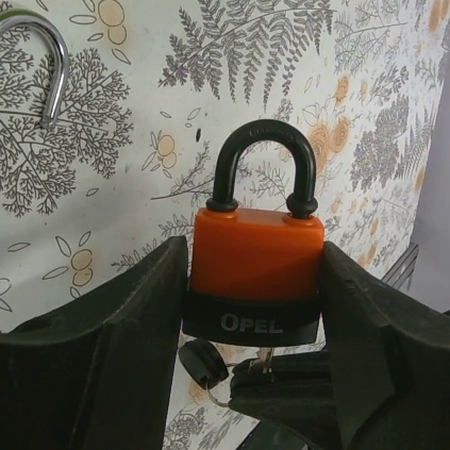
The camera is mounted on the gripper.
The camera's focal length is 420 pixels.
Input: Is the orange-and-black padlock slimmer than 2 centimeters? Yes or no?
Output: no
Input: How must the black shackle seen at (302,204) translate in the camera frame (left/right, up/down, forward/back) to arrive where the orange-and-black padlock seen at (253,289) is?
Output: left 1.5 centimeters; down 2.7 centimeters; back 0.1 centimeters
